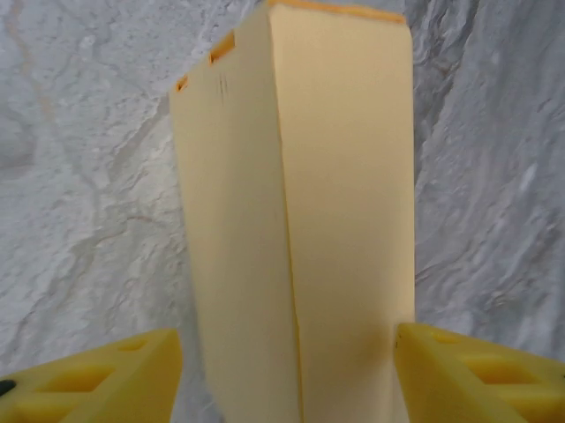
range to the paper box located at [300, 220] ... 8.0 cm
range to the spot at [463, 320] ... 28.9 cm
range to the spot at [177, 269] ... 16.8 cm
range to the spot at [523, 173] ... 30.8 cm
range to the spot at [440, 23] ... 23.4 cm
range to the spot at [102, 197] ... 14.8 cm
